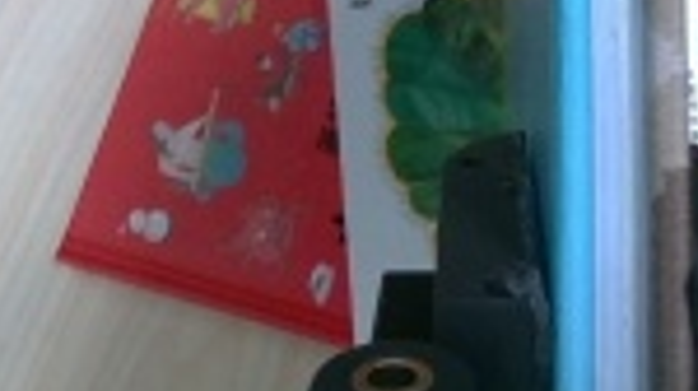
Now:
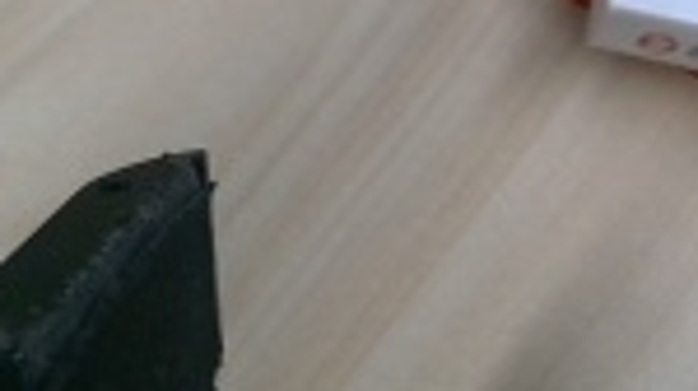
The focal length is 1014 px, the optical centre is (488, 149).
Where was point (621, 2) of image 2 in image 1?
hidden
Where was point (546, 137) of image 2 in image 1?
out of view
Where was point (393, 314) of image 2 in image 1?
out of view
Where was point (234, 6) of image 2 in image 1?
out of view
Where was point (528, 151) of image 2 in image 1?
out of view
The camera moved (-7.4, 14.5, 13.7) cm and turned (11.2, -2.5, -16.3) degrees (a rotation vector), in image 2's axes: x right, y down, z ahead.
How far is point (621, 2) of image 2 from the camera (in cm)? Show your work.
Same point in image 1: hidden, so can't triangulate
Depth by eye ≈ 15.9 cm
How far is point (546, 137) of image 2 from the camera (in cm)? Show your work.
Same point in image 1: out of view, so can't triangulate
Depth by eye ≈ 17.8 cm
